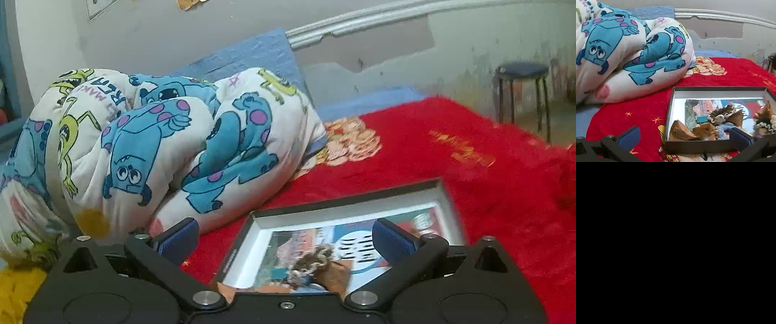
[INFO] distant one of the red blanket located at column 627, row 123, the bundled cartoon-monster quilt located at column 612, row 49: The bundled cartoon-monster quilt.
[INFO] camera-to-pixel column 621, row 15 distance: 593 mm.
[INFO] distance from camera to pixel column 747, row 65: 740 mm.
[INFO] greater camera distance (pixel column 765, row 131, pixel column 590, row 54): Pixel column 590, row 54.
[INFO] pixel column 696, row 37 depth value: 1283 mm.
[INFO] pixel column 678, row 17 observed depth: 1186 mm.
[INFO] depth to pixel column 694, row 90: 440 mm.
[INFO] the bundled cartoon-monster quilt located at column 612, row 49 → the red blanket located at column 627, row 123 length: 230 mm.
